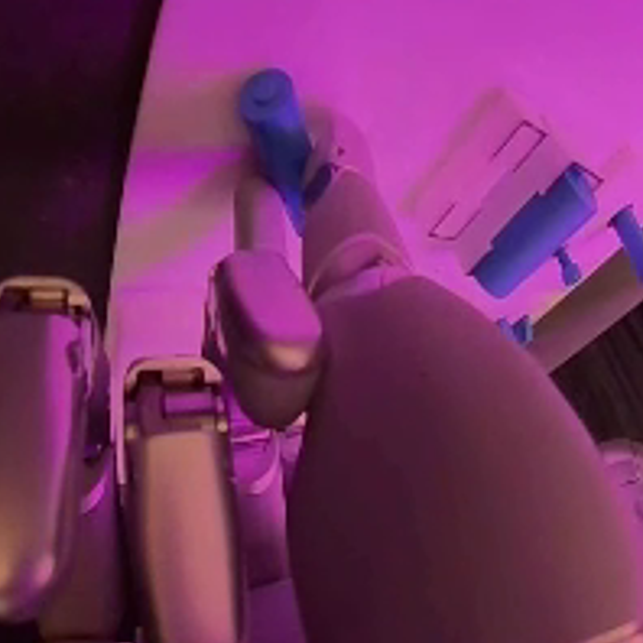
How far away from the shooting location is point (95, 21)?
8.0 centimetres

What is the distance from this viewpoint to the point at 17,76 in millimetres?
81

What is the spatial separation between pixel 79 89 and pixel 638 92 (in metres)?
0.220

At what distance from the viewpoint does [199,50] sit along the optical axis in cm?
9.1

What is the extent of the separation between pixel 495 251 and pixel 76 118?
0.545ft

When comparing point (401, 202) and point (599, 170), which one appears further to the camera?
point (599, 170)

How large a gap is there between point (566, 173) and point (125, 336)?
0.583 ft

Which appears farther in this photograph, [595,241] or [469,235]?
[595,241]

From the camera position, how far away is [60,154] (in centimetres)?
10.1

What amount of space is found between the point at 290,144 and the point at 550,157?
105mm

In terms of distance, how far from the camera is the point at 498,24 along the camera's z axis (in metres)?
0.112

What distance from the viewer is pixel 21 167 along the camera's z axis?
0.323 ft

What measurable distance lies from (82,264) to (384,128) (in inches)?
4.07

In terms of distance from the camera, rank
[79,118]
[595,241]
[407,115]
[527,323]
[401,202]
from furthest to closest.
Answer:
[527,323]
[595,241]
[401,202]
[407,115]
[79,118]

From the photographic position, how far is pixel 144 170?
0.362 ft

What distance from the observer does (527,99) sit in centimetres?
14.1

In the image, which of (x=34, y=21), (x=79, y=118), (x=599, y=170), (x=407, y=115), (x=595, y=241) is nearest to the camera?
(x=34, y=21)

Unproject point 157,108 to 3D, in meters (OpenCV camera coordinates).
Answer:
(-0.040, -0.041, 0.098)

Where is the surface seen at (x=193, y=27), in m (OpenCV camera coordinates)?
(-0.029, -0.051, 0.086)

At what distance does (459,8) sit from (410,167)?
0.173 ft

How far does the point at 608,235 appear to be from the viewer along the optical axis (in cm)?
27.4

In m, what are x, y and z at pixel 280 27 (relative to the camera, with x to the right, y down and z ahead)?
(-0.010, -0.055, 0.094)

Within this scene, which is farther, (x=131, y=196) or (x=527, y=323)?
(x=527, y=323)
